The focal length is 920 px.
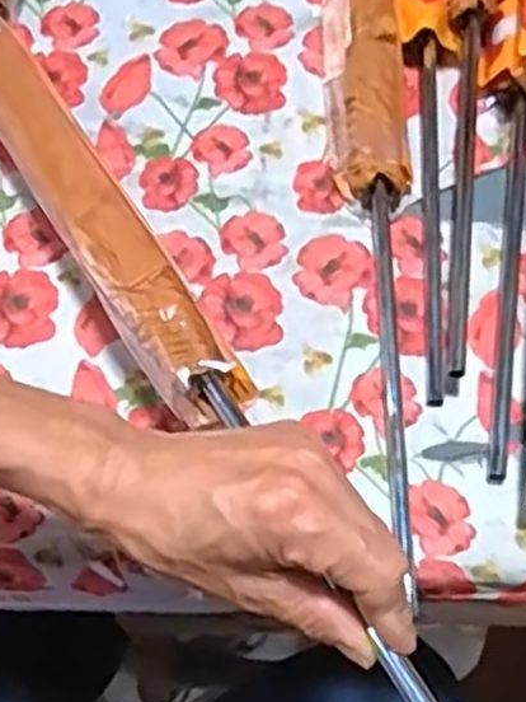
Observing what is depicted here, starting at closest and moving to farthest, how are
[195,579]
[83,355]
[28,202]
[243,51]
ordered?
1. [195,579]
2. [83,355]
3. [28,202]
4. [243,51]

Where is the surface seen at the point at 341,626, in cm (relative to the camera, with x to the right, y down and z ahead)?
(3.1, 10.7, 34.8)

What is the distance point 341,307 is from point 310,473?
0.742ft

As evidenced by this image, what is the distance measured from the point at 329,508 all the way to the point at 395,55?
381 millimetres

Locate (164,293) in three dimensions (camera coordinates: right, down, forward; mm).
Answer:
(-48, -28, 456)

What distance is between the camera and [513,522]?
18.96 inches

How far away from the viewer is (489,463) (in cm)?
49.6

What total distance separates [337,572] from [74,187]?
10.98 inches

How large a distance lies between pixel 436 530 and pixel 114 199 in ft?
0.799

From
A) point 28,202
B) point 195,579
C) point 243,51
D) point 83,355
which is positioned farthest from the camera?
point 243,51

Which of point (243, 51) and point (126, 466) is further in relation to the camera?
point (243, 51)

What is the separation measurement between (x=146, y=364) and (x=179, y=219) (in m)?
0.164

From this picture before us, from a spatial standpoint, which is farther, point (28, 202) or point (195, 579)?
point (28, 202)

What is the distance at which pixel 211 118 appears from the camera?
0.624m

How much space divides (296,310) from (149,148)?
0.153m

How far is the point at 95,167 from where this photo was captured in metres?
0.508

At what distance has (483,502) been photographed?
488 millimetres

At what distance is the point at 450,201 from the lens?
58.9cm

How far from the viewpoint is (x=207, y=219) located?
22.98 inches

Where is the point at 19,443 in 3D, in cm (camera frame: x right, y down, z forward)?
(-9.3, 3.5, 35.0)

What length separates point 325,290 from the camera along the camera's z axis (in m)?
0.557

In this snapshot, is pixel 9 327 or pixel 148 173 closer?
pixel 9 327

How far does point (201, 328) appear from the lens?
446 millimetres
